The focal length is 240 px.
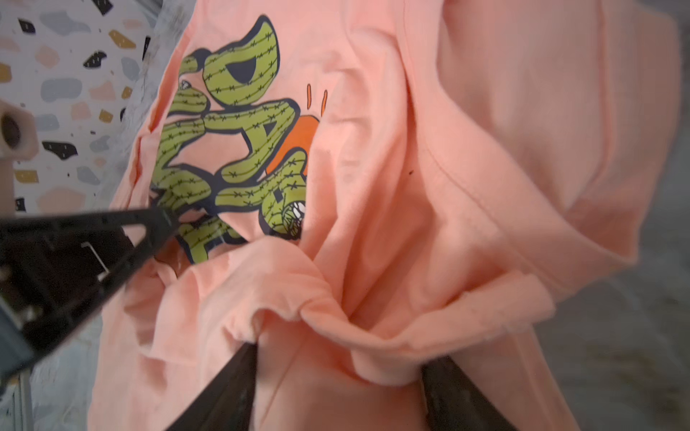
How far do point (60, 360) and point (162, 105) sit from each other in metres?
0.39

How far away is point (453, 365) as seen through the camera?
0.253 feet

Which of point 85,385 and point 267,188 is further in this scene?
point 85,385

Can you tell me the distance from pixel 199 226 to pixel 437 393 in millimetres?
188

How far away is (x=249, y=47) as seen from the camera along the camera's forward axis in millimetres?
218

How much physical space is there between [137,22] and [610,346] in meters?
0.77

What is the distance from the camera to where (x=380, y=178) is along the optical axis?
108 mm

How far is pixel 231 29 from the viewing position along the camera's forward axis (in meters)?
0.24

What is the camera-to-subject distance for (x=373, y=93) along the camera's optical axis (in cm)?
13.0

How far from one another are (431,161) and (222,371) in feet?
0.32

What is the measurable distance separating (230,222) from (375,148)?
11.4 centimetres

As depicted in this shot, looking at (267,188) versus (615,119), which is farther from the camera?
(267,188)

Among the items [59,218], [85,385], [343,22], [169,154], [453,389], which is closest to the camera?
[453,389]

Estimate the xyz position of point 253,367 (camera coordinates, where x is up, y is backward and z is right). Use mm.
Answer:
(-46, -76, -27)

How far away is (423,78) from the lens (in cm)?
10.6

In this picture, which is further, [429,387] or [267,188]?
[267,188]

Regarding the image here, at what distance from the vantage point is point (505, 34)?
0.09 metres

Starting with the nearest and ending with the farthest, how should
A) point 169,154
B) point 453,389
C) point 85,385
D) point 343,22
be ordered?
point 453,389, point 343,22, point 169,154, point 85,385

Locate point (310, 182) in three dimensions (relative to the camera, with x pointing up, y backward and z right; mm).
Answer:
(16, -134, -16)

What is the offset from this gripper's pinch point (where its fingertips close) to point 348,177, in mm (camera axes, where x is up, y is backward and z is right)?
(67, -24, 5)

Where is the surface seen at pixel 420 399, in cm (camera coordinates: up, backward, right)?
(-5.7, -7.9, 2.6)

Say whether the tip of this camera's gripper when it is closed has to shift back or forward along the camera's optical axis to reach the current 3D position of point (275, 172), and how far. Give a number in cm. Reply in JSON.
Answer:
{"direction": "forward", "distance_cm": 7.2}

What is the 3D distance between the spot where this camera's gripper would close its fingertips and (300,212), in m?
0.07

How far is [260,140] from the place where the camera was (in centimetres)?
18.5

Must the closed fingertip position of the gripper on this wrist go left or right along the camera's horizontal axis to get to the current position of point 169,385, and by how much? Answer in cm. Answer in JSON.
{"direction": "left", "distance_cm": 11.4}

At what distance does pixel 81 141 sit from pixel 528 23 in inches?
27.16

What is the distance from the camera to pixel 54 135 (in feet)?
1.45
